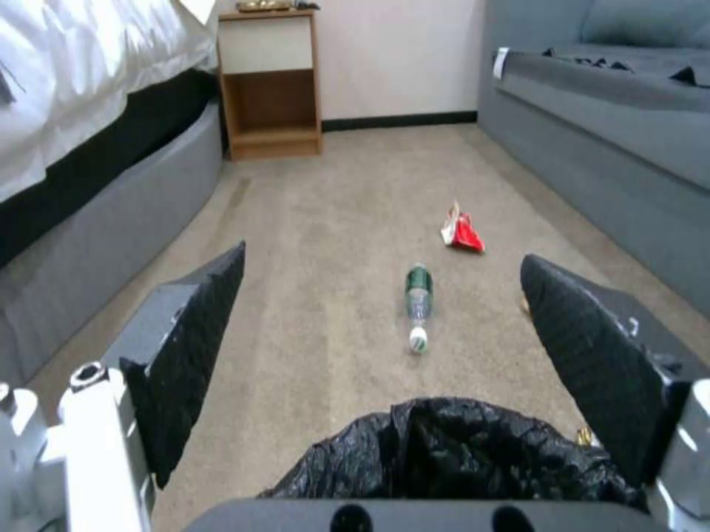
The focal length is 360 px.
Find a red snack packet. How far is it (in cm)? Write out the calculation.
Position in the image: (459, 233)
Endpoints: (444, 240), (471, 226)
Size in pixels = sqrt((471 - 444)^2 + (240 - 226)^2) = 30 px
Physical size: about 7.5 cm
Distance = focal length * physical size / size in pixels = 360 * 7.5 / 30 = 90.0 cm
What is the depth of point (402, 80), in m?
1.829
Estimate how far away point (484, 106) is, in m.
1.754
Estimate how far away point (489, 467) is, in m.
0.203
